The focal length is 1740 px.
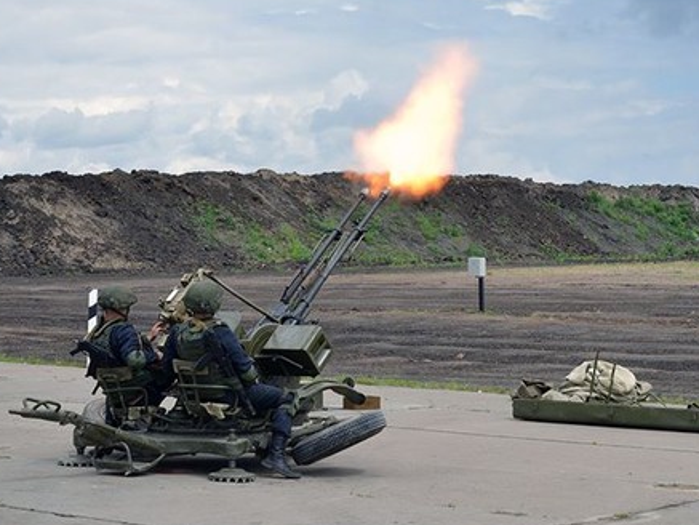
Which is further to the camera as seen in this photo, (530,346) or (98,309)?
(530,346)

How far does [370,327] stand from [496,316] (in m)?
4.29

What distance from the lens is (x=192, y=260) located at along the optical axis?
7997 centimetres

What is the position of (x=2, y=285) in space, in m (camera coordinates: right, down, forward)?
(-11.78, 0.77, 60.41)

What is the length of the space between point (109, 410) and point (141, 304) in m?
32.2

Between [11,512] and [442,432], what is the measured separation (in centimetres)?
571

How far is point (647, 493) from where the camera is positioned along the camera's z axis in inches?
499

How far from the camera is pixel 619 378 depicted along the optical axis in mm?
17621

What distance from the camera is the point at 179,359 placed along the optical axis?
13901 millimetres

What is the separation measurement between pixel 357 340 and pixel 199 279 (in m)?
18.3

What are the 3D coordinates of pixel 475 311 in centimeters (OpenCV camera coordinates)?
(294, 114, 4051)

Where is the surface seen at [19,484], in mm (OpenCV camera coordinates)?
(-2499, 1683, 13546)

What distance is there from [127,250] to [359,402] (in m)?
65.3

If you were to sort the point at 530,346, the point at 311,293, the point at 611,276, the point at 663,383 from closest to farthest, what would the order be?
the point at 311,293 → the point at 663,383 → the point at 530,346 → the point at 611,276

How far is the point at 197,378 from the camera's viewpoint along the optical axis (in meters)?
13.9

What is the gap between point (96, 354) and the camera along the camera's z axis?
1402 centimetres

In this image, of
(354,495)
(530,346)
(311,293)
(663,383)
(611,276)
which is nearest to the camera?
(354,495)

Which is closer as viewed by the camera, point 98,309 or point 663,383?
point 98,309

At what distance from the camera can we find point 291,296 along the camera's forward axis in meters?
15.8

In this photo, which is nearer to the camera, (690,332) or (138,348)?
(138,348)

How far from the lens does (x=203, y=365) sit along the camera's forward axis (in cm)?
1379

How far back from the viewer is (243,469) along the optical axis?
14158 mm

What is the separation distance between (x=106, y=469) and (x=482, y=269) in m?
26.6
